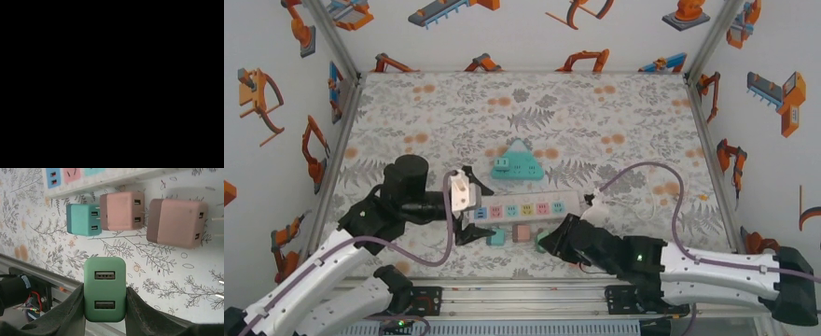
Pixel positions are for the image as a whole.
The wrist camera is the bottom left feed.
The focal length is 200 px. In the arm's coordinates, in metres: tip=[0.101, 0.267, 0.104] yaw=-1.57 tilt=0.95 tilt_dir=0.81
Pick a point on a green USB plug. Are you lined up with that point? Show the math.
Green USB plug: at (105, 276)
Where the gripper would land if lowered vertically: (171, 266)
Offset right in the picture ≈ 0.016 m (as if seen from straight overhead; perspective puts the point's pixel left of the landing spot)
Offset up in the picture ≈ 0.020 m (as if seen from straight overhead; perspective puts the point's pixel below the landing spot)
Picture right, in the arm's axes = (cos(yaw), sin(yaw)) = (cos(-1.57), sin(-1.57)) = (0.001, -1.000)
Picture up, in the arm's axes = (-sin(yaw), cos(yaw)) = (1.000, 0.001)
Move = offset right × picture right + offset up × picture up = 0.016 × (0.001, -1.000) + 0.020 × (1.000, 0.001) = (0.020, -0.016) m
Goal = tip + move = (0.101, 0.267) + (0.020, -0.016) = (0.121, 0.251) m
Length of the move = √(0.020² + (-0.016)²) = 0.026 m
Lined up (within 0.02 m)? 0.026 ≥ 0.02, so no
